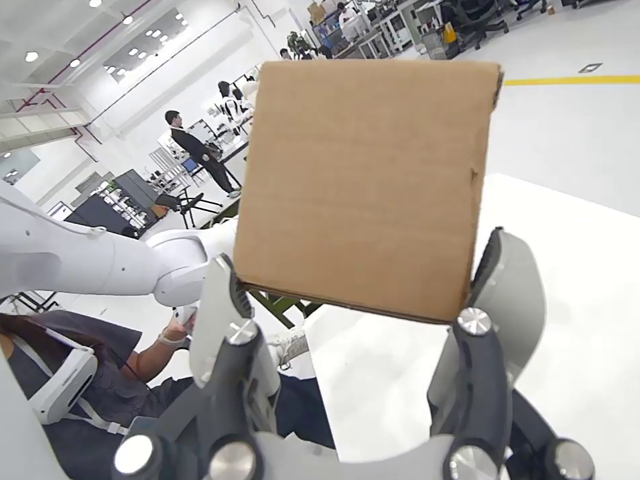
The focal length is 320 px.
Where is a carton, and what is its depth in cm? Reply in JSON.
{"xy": [363, 182], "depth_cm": 9.9}
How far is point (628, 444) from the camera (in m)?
0.31
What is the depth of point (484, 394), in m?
0.07
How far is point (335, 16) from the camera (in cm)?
520.2
